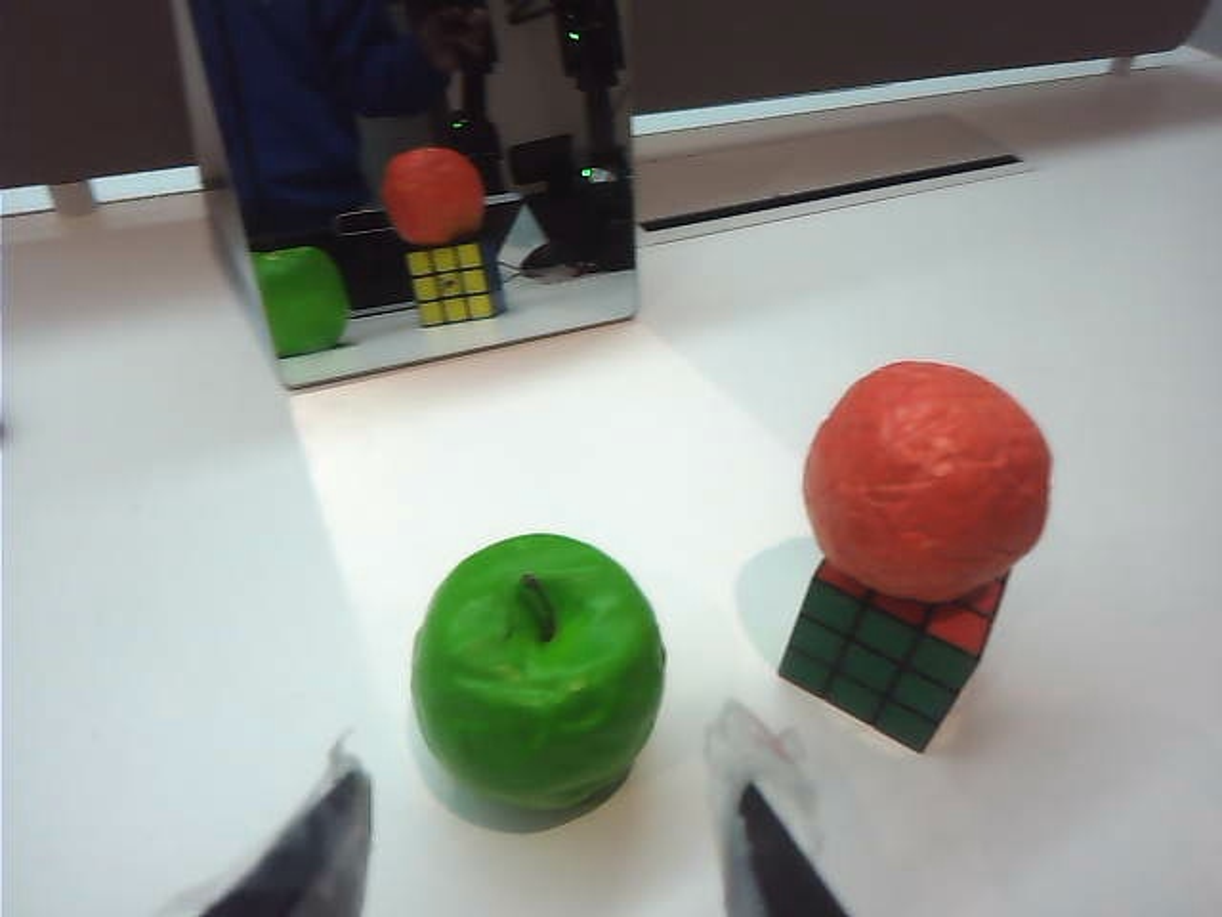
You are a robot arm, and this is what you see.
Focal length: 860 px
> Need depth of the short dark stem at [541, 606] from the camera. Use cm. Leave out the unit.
26
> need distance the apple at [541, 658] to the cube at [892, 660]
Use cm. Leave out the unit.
12
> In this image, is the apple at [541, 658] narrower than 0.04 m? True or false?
false
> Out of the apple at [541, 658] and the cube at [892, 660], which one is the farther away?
cube
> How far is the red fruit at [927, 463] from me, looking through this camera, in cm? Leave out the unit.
25
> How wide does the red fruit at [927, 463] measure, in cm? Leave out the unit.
7
